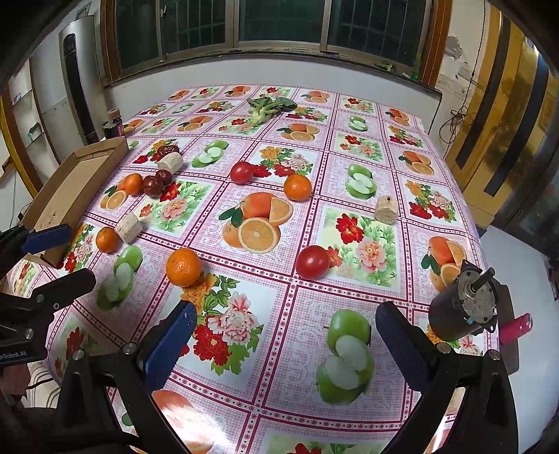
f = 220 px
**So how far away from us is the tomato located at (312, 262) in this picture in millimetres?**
190 mm

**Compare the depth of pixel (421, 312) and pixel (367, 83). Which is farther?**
Pixel (367, 83)

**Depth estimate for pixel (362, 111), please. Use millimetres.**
481 mm

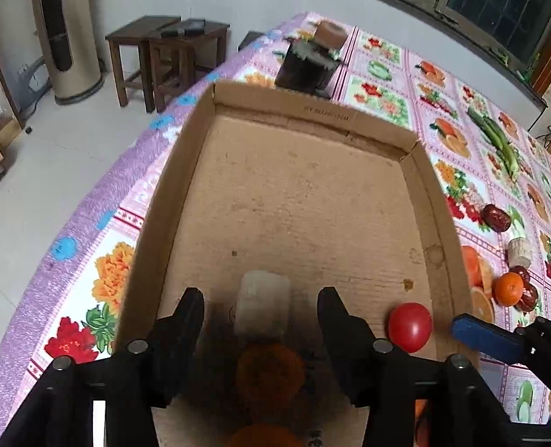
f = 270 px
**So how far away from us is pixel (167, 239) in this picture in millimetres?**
152 mm

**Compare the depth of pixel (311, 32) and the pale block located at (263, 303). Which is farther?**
Pixel (311, 32)

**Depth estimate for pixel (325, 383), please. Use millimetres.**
136 mm

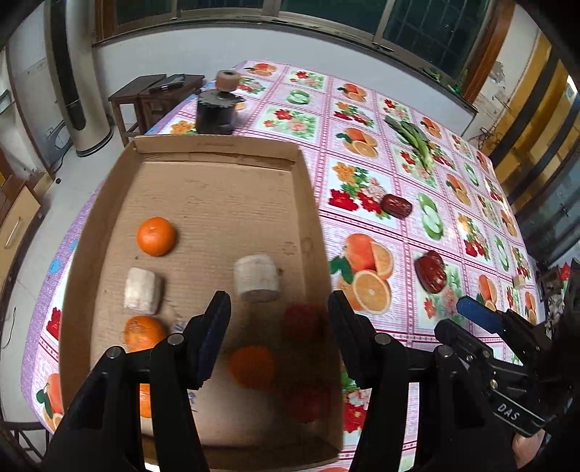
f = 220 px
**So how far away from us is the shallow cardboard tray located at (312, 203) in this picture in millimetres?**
210 mm

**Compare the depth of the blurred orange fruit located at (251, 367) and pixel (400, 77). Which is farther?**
Pixel (400, 77)

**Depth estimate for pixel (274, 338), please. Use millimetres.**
166 mm

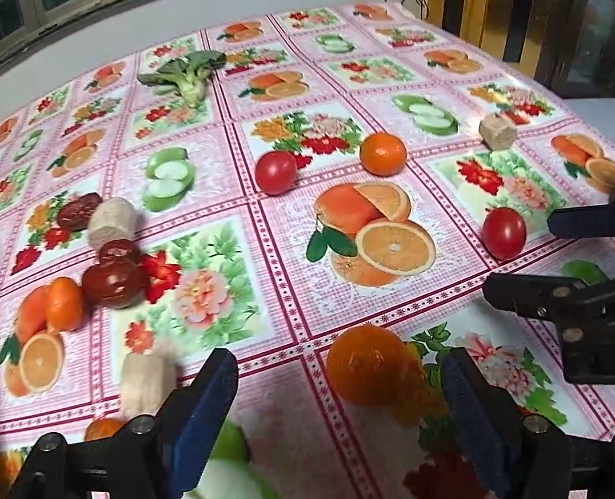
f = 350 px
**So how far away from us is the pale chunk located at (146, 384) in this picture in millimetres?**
142 mm

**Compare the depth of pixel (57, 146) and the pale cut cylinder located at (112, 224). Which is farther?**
Pixel (57, 146)

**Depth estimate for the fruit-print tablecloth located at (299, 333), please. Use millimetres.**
181 mm

